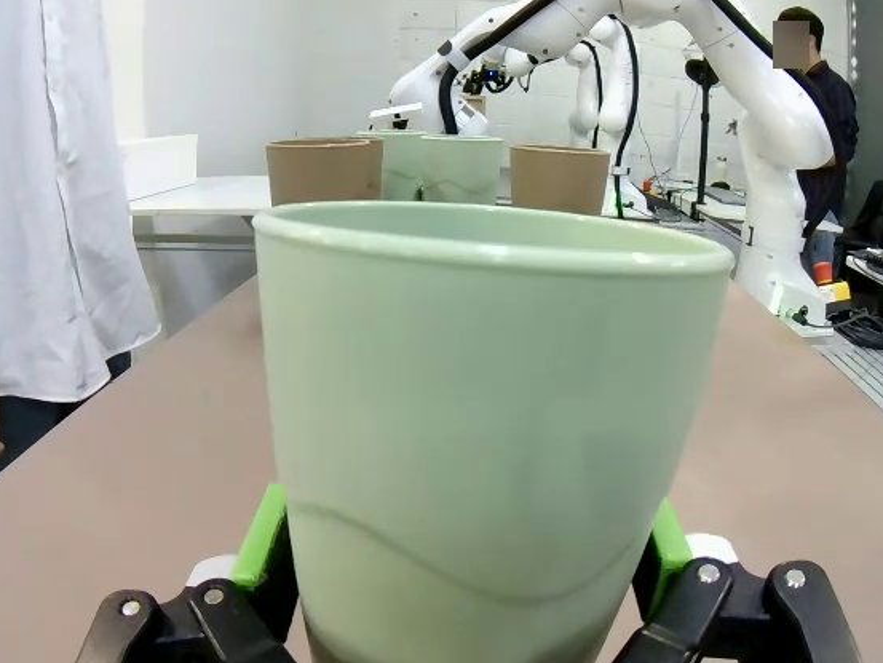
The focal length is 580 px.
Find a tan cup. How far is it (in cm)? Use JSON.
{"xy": [308, 168], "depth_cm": 43.7}
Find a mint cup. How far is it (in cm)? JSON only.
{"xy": [486, 404], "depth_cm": 6.5}
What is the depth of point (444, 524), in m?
0.072
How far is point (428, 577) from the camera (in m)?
0.076
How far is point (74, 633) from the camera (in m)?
0.183
